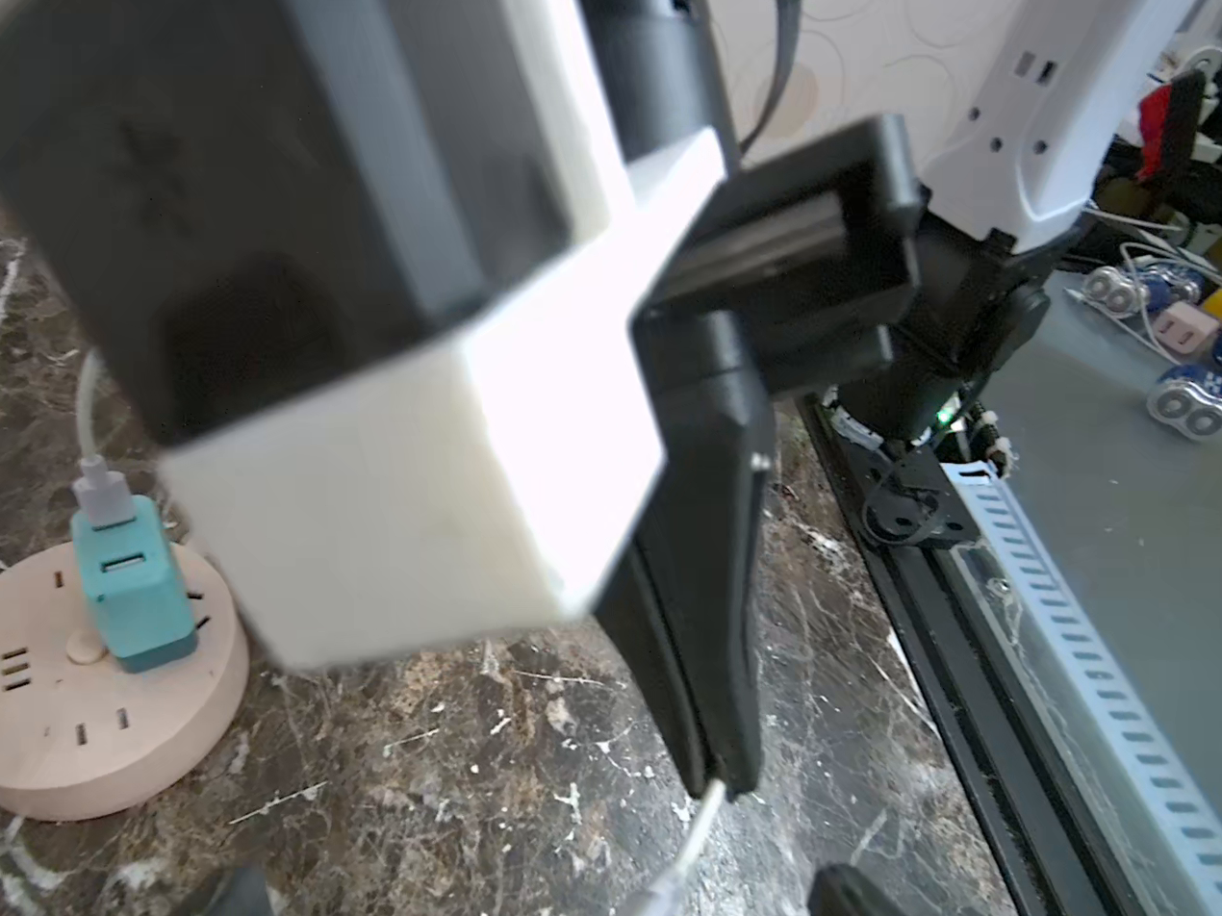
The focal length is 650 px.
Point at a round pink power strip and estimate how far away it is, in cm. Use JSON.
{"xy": [71, 735], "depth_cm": 22.1}
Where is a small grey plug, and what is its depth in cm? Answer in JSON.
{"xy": [103, 491], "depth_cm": 21.1}
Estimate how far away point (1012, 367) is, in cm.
54.1
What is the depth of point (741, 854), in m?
0.263
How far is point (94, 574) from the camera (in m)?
0.209
